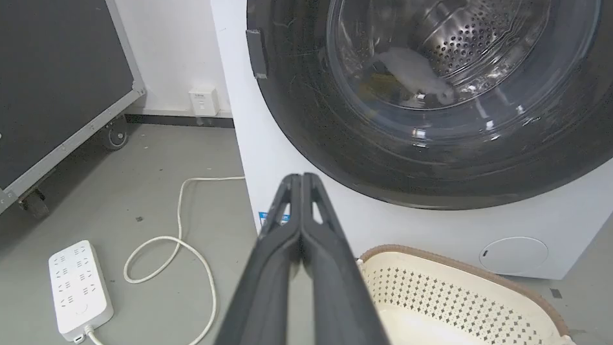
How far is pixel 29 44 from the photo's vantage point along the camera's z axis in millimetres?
746

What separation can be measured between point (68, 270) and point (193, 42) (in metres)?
0.764

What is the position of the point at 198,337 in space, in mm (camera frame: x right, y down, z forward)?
(-205, 314, 603)

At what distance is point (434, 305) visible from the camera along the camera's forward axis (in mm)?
578

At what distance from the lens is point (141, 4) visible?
39.31 inches

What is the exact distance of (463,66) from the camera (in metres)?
0.432

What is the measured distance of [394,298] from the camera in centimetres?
60.7

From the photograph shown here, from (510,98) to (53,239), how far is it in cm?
108.7

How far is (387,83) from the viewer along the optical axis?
1.533ft

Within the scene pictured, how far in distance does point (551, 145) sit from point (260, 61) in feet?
1.278

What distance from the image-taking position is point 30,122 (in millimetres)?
777

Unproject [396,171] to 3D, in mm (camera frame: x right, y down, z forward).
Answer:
(135, -1, 475)

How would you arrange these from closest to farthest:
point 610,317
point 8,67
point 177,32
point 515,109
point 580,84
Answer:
point 580,84 → point 515,109 → point 610,317 → point 8,67 → point 177,32

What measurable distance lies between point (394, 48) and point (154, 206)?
783 millimetres

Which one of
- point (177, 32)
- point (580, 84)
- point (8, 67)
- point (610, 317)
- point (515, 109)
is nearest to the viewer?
point (580, 84)

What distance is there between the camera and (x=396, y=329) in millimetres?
583

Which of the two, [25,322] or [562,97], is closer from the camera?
[562,97]

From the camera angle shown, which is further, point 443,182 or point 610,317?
point 610,317

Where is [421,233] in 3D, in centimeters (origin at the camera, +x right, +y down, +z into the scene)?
(21.7, 11.6, 59.9)

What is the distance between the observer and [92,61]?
951 mm

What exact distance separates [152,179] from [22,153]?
338 mm

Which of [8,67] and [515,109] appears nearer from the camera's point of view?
[515,109]

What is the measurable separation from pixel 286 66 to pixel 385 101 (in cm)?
16.2
